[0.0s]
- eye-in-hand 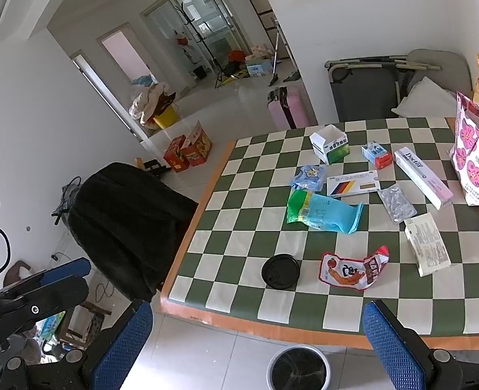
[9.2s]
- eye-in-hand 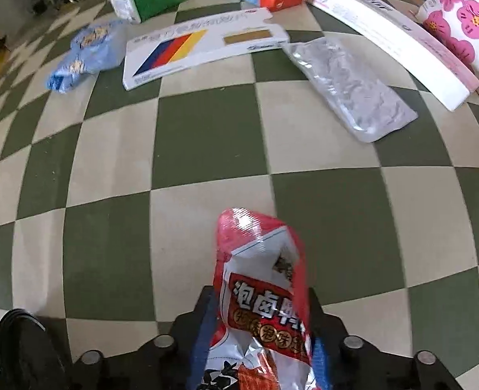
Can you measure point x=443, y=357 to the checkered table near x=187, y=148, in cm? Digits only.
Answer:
24.6
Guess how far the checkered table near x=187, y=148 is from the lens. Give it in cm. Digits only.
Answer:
17.4
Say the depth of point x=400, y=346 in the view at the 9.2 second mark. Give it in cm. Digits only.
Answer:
11.7
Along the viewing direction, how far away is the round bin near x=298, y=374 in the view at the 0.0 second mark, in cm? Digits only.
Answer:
85.3
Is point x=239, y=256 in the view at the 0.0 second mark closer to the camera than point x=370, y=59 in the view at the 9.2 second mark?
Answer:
No
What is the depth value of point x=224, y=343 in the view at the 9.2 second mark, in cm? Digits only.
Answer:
9.4
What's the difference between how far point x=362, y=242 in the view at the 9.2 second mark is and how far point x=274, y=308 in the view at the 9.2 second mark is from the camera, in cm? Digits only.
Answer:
4.7
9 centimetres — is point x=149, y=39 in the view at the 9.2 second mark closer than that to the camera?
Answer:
No
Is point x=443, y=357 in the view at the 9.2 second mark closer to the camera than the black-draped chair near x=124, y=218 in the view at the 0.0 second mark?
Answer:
Yes
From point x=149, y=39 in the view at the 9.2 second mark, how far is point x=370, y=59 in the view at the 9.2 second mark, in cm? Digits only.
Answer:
22.9
